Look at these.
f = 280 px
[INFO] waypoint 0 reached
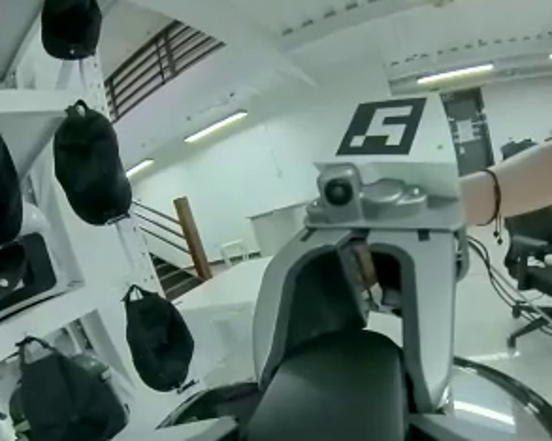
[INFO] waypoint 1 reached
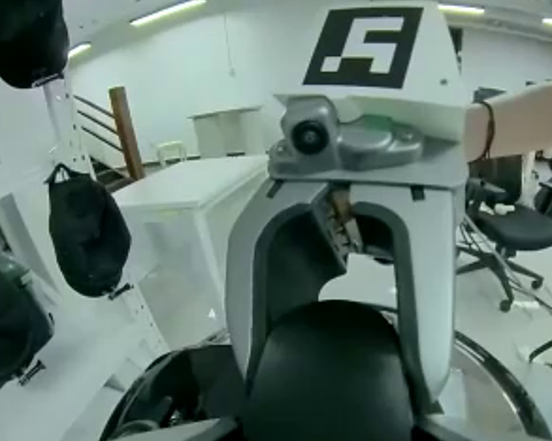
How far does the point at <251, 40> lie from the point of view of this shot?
3.78 m.
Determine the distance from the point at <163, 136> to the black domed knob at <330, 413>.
4.92 m.
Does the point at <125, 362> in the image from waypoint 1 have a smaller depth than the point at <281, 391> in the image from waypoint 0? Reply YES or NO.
NO.
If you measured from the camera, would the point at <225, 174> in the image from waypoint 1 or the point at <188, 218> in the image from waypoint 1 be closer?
The point at <188, 218> in the image from waypoint 1.
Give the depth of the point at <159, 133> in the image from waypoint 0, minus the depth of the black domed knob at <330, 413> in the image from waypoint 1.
4.89 m.
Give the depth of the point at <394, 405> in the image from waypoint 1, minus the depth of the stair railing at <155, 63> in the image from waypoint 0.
-3.89 m.
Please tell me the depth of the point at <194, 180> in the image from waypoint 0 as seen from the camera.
5.13 m.
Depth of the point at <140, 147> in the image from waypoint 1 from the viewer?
4.57 m.
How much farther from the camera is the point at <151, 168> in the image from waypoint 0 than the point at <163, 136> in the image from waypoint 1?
1.06 m.
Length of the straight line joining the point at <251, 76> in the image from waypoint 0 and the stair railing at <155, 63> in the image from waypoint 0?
1.41 m.
